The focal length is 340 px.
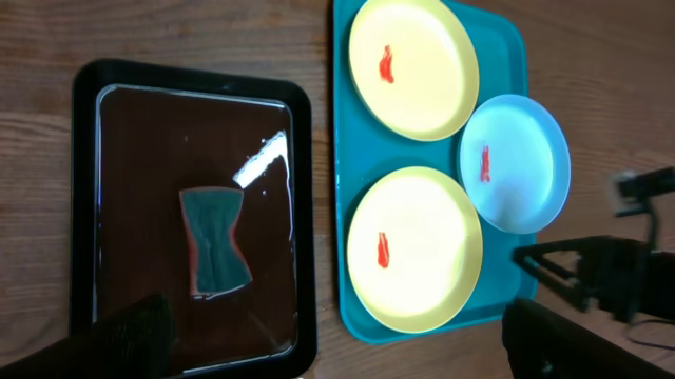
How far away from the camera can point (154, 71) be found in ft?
0.938

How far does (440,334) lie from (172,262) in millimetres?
318

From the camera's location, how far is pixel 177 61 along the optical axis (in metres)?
0.319

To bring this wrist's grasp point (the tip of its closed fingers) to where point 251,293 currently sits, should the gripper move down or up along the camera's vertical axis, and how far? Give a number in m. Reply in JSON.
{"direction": "down", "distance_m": 0.066}

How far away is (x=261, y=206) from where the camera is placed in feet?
1.113

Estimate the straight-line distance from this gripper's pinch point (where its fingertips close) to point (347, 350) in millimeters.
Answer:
308

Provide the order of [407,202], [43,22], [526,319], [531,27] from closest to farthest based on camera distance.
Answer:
[526,319] < [43,22] < [407,202] < [531,27]

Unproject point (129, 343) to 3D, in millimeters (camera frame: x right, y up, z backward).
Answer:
(-47, -34, -76)

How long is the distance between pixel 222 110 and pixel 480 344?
16.71 inches

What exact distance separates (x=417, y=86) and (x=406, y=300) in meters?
0.259

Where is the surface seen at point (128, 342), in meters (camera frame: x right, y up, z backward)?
(-0.047, -0.034, -0.075)

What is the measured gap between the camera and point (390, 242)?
0.395 metres

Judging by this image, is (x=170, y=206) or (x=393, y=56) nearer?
(x=170, y=206)

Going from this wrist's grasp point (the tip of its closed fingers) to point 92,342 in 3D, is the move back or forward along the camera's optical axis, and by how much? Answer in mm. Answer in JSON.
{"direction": "back", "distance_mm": 30}

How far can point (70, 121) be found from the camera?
0.924 feet

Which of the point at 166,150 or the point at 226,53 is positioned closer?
the point at 166,150

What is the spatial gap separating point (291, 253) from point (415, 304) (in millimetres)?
164

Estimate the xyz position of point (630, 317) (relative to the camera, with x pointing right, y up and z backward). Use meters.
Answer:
(0.253, -0.111, -0.294)

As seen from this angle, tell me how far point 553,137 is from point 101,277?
0.580m

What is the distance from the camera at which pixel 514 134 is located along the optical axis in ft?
1.611

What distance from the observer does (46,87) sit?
27.7cm

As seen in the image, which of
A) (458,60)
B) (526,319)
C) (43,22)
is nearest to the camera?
(526,319)

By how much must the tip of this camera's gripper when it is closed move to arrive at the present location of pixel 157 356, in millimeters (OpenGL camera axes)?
(-46, -10, 7)

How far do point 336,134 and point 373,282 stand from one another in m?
0.169

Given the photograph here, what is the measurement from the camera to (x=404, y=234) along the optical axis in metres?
0.404

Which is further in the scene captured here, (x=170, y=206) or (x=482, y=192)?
(x=482, y=192)

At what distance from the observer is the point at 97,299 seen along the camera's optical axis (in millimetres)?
278
